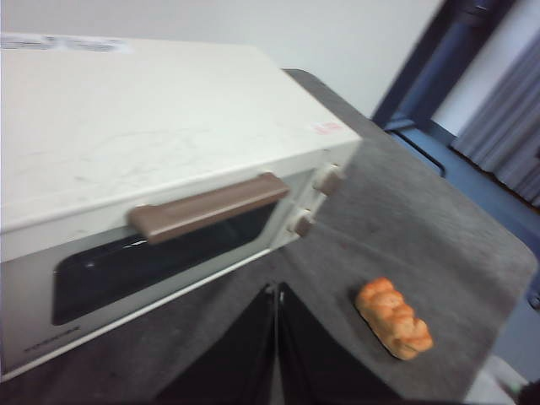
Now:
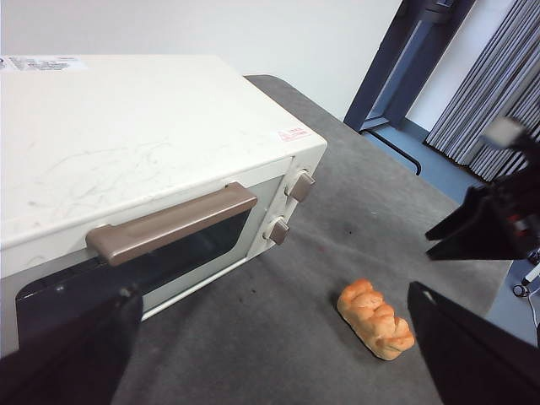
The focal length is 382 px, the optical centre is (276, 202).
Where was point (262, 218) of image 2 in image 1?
[289, 210]
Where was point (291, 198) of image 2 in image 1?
[319, 192]
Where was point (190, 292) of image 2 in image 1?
[213, 277]
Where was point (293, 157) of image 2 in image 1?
[326, 151]
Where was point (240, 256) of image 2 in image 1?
[264, 246]
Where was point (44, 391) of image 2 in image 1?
on the gripper
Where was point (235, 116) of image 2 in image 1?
[271, 107]
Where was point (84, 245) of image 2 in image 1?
[124, 223]
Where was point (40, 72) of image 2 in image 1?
[86, 53]
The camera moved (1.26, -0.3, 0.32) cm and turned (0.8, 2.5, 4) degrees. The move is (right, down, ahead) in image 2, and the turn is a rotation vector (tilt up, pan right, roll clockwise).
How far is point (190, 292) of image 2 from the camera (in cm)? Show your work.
Match in image 1: (213, 277)
Lens distortion: small
Without the rotation = (213, 277) rotated by (-0.8, -2.5, -4) degrees = (201, 288)
Disparity in x = 201 - 190 = 11 px
Pixels from centre = 201 - 276 = -75 px
Depth = (focal length · move right - pixels from centre · move ahead) / disparity = (382 · 1.26 - (-75) · 0.32) / 11 = (481.32 - (-24)) / 11 = 505.32 / 11 = 45.9 cm
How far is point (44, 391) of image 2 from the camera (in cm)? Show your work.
Match in image 1: it moves with the camera, so can't triangulate
Depth by eye ≈ 7.5 cm
